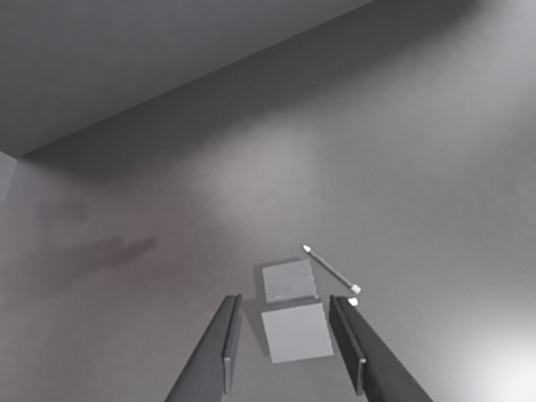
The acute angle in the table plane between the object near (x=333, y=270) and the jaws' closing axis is 44°.
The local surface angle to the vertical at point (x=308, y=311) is 64°.
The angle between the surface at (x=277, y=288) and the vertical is 90°.
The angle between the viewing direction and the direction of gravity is 30°.
